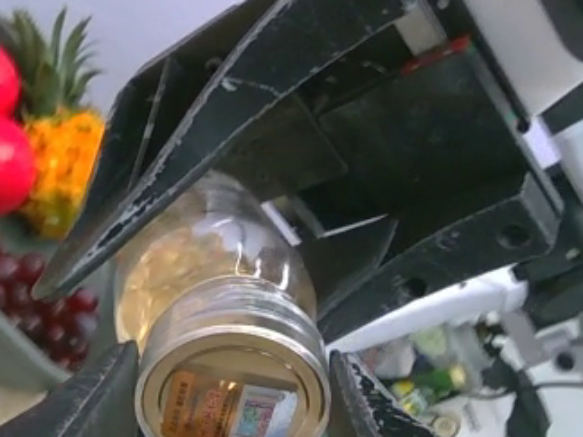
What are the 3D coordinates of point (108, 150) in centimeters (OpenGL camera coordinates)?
(-5.5, 2.1, -21.1)

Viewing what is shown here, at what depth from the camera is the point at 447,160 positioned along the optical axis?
20.3cm

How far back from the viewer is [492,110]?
18.8 centimetres

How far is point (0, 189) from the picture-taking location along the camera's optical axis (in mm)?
500

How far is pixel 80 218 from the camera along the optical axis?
19.6 centimetres

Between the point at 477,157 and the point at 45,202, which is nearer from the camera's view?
the point at 477,157

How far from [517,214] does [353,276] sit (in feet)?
0.158

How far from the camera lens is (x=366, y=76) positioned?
20.4cm

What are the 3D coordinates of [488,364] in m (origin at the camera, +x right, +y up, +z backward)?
(0.430, -0.320, -1.536)

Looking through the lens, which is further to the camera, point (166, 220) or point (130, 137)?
point (130, 137)

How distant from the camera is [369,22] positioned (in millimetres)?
170

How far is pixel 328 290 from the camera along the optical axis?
0.670ft

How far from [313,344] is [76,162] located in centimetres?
45.4

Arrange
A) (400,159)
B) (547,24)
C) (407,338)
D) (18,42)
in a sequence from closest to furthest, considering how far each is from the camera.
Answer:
1. (547,24)
2. (400,159)
3. (18,42)
4. (407,338)

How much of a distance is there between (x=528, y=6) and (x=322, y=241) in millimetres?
94

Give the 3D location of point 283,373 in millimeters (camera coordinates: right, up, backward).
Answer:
(-2, -30, -136)

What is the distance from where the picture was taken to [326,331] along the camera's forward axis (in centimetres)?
20.4

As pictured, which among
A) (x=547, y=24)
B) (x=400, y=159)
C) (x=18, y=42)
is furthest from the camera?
(x=18, y=42)

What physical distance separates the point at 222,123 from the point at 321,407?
9.4 cm

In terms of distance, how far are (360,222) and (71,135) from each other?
390 millimetres

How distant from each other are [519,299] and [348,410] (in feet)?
1.458

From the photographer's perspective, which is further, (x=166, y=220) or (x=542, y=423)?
(x=542, y=423)

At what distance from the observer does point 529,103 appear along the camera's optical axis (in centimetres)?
19.9
